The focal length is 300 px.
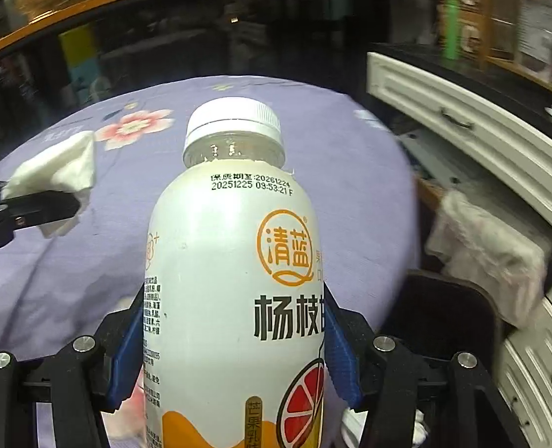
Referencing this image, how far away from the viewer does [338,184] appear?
1.020ft

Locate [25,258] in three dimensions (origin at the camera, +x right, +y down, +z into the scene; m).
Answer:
(-0.269, 0.043, 0.246)

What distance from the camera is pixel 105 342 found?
0.07 meters

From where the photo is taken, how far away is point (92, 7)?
1.644 feet

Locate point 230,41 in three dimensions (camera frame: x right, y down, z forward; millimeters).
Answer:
(-309, -1390, 1986)

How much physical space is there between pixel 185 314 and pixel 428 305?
0.47 meters

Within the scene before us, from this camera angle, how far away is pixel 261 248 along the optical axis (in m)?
0.09

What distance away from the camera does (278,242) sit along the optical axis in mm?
88

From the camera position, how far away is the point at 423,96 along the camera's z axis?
2.283ft

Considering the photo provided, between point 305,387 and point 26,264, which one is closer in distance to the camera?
point 305,387

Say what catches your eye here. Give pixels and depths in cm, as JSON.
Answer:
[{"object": "dark bin", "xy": [445, 323], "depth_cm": 44.3}, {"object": "white bag", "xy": [490, 254], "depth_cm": 57.6}]

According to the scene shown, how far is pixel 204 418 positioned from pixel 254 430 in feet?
0.05

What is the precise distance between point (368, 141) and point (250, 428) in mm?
371

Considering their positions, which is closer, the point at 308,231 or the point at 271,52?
the point at 308,231

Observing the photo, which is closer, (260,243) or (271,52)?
(260,243)

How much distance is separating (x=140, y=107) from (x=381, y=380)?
64.9 centimetres

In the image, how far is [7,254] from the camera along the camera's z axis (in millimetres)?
250

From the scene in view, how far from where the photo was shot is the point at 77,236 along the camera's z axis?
10.71 inches
